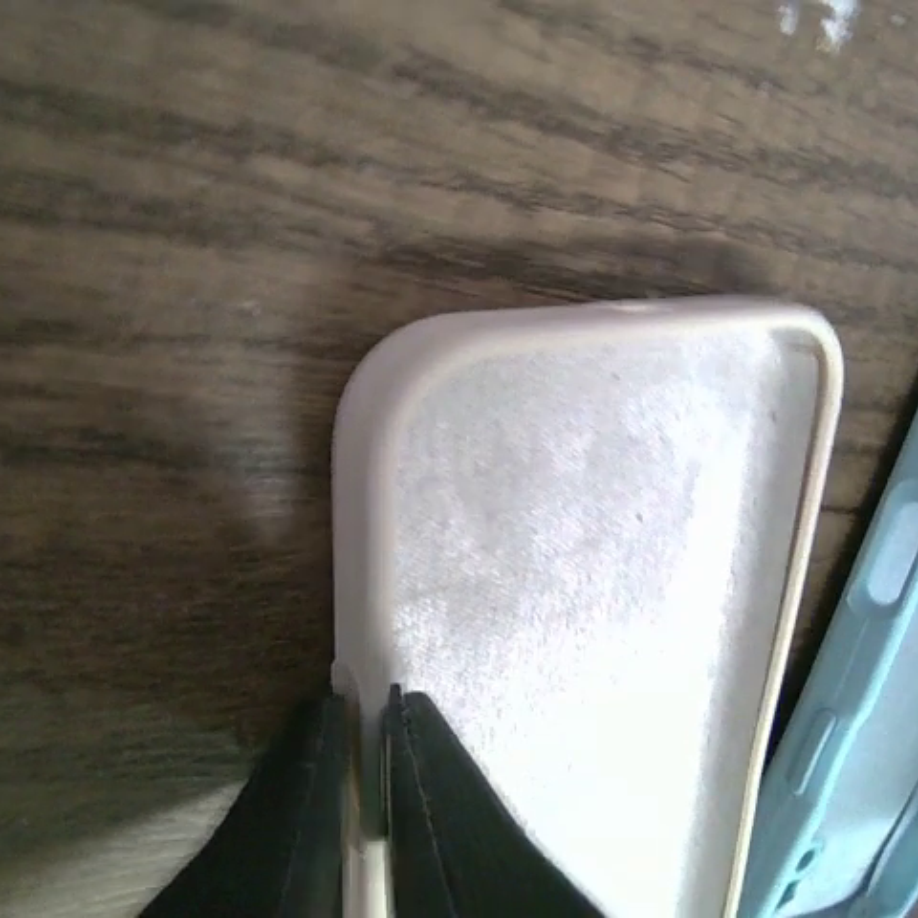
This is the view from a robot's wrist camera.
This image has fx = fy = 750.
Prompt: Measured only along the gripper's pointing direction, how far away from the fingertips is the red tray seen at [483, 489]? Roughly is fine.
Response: This photo doesn't show any red tray.

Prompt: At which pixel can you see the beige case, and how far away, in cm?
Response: [599, 576], 11 cm

